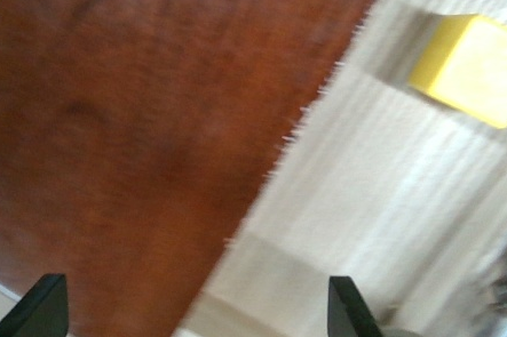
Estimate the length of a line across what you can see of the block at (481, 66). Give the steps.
Actual size ~ 4.9 cm
Opposite edges: (461, 110), (502, 24)
Apparent size = sqrt((502 - 461)**2 + (110 - 24)**2) = 95 px
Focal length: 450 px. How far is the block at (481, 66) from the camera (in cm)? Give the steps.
Depth = focal length * actual size / apparent size = 450 * 4.9 / 95 = 23.2 cm
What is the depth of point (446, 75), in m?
0.244
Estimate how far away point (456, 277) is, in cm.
29.0
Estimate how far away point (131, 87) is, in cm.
23.5
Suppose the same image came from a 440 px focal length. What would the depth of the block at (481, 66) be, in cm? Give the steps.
Depth = focal length * actual size / apparent size = 440 * 4.9 / 95 = 22.7 cm
